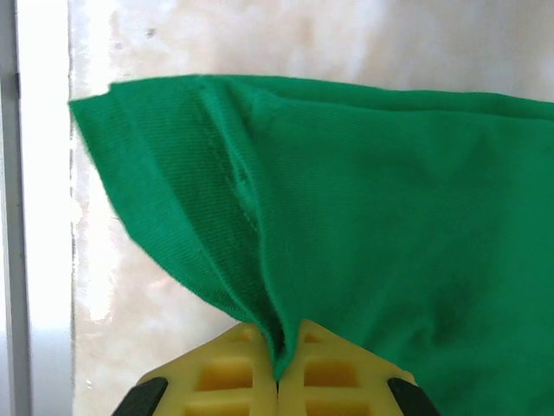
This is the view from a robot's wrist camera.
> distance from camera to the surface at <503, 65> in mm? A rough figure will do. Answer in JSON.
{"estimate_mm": 146}
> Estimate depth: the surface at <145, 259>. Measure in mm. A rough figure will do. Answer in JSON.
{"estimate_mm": 141}
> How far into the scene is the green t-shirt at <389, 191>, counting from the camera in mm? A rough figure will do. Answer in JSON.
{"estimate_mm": 139}
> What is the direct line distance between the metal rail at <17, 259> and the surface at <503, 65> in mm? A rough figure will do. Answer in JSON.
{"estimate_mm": 217}
